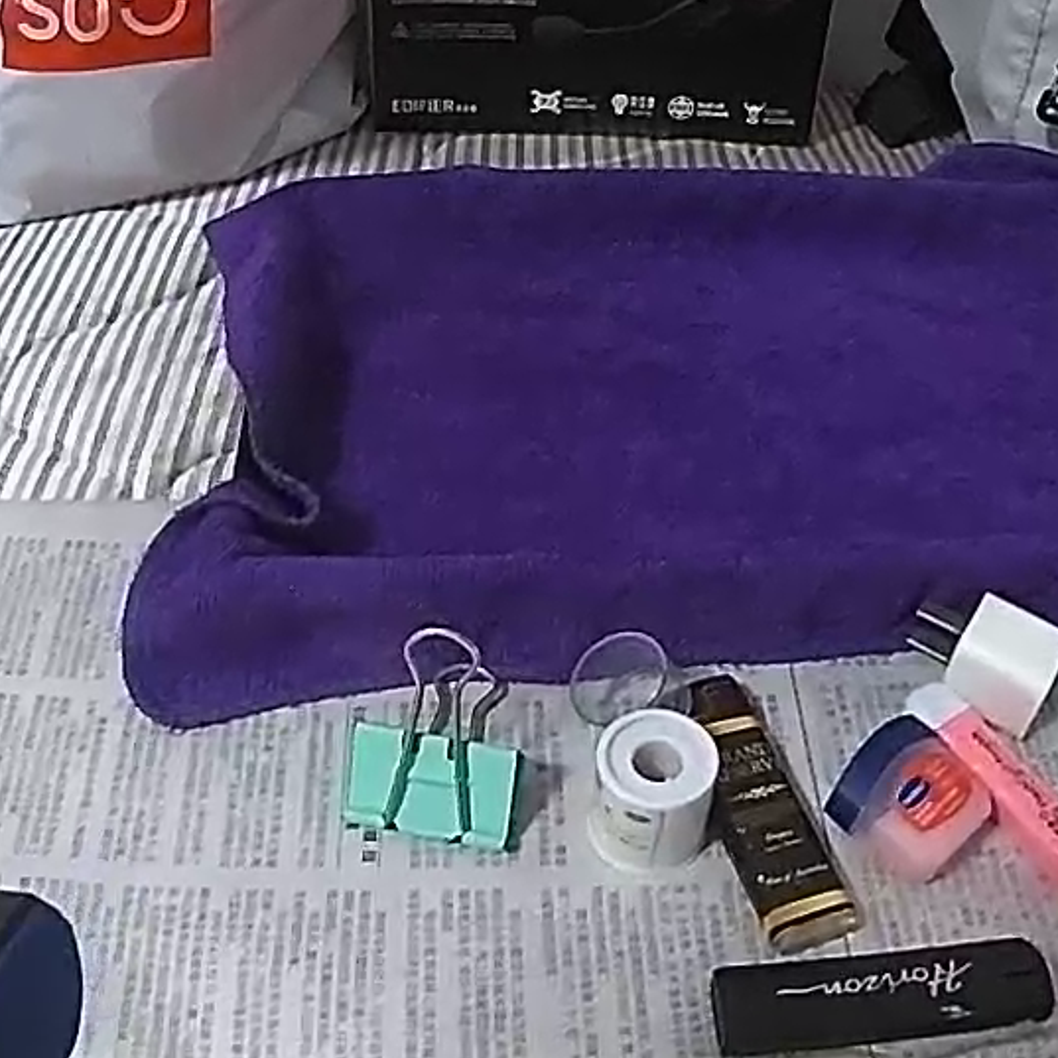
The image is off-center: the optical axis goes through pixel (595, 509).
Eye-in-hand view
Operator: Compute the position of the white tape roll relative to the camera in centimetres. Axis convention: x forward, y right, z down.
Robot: [28.8, 1.6, 5.1]
